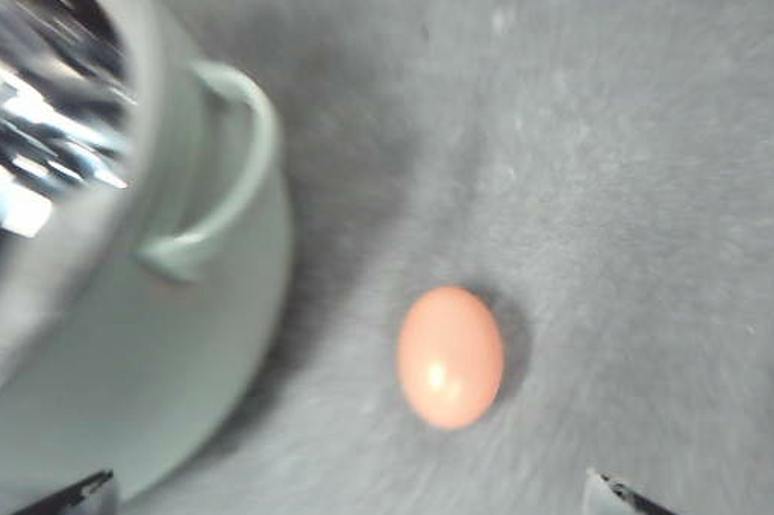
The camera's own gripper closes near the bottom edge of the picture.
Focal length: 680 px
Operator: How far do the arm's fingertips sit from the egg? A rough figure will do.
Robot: roughly 0.14 m
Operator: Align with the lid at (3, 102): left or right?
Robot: left
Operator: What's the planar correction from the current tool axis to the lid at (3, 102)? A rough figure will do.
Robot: left: 0.17 m, up: 0.07 m
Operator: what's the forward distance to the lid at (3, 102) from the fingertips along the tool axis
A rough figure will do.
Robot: roughly 0.23 m
